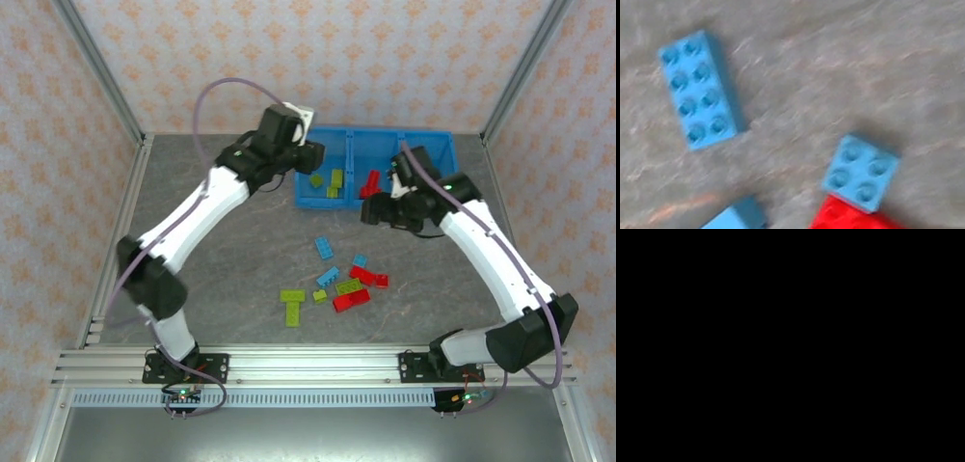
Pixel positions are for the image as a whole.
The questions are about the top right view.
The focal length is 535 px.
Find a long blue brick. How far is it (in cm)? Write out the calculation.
Position in the image: (700, 89)
Opposite edges: (684, 37), (720, 142)
Apparent size = √((720 − 684)² + (142 − 37)²) = 111 px
True size ≈ 6.4 cm
Depth = focal length × true size ÷ apparent size = 535 × 6.4 ÷ 111 = 30.8 cm
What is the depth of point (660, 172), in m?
0.346
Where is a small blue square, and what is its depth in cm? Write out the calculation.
Position in the image: (860, 172)
Opposite edges: (846, 201), (874, 143)
Apparent size = √((874 − 846)² + (201 − 143)²) = 64 px
True size ≈ 3.5 cm
Depth = focal length × true size ÷ apparent size = 535 × 3.5 ÷ 64 = 29.3 cm
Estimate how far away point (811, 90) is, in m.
0.310
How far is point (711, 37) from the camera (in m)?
0.325
